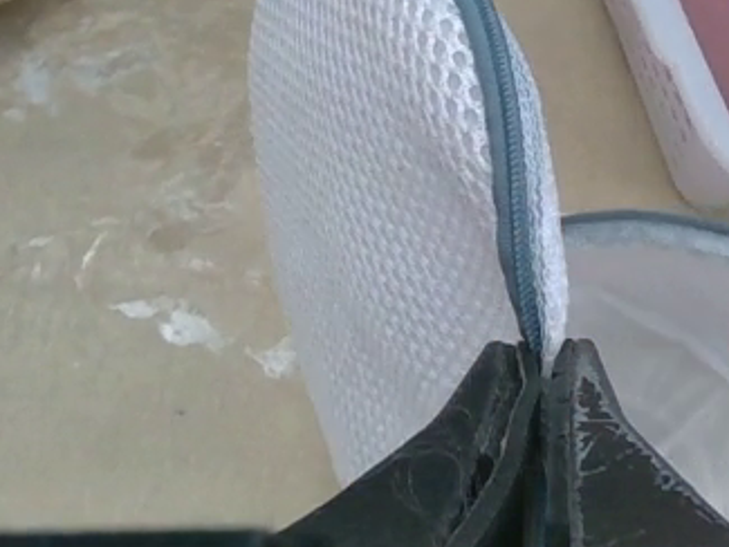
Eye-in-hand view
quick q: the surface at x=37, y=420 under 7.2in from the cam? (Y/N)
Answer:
N.
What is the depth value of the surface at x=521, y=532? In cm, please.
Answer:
9cm or so.
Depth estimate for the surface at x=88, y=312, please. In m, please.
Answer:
About 0.38m from the camera.
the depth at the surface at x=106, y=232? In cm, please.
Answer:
It's roughly 39cm from the lens.
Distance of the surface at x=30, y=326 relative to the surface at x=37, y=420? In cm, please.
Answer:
My estimate is 3cm.
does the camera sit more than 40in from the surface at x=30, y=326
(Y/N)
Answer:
N.
